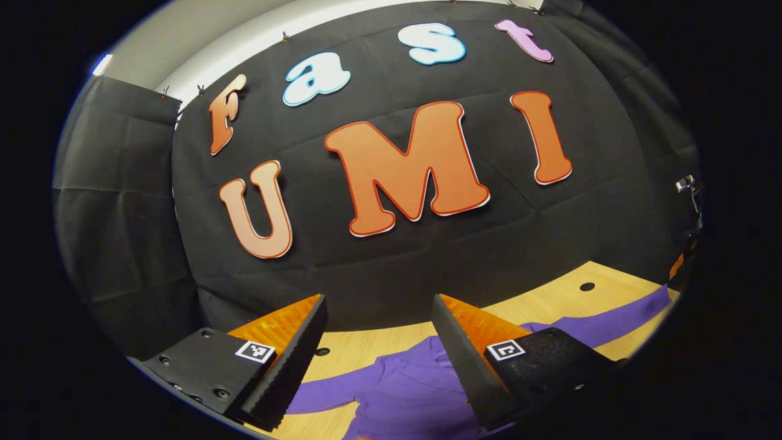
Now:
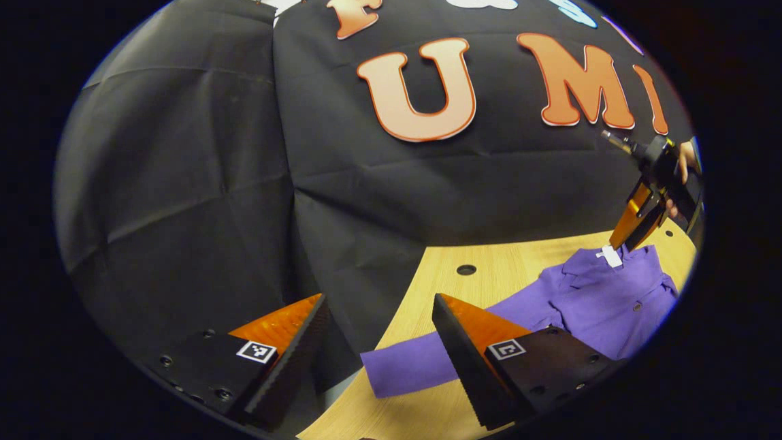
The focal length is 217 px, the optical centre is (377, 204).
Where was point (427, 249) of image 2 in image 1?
hidden
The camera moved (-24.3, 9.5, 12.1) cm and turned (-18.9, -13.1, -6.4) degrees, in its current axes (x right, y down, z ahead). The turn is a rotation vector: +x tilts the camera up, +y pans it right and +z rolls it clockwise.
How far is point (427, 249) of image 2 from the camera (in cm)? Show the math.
Match in image 1: hidden, so can't triangulate
Depth ~ 71.9 cm
